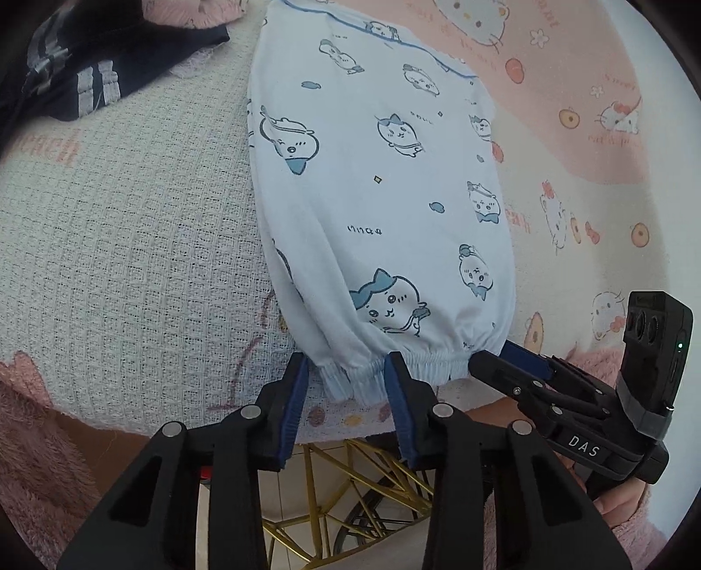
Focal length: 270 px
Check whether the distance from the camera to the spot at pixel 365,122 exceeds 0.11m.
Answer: yes
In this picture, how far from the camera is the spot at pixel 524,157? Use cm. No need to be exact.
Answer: 28cm from the camera.
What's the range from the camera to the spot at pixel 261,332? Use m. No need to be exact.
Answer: Roughly 0.11m from the viewpoint.
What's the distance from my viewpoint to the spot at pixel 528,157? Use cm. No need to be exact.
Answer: Around 28cm.
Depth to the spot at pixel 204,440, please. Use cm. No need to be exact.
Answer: It's roughly 6cm from the lens.
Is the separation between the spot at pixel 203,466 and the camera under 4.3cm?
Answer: no
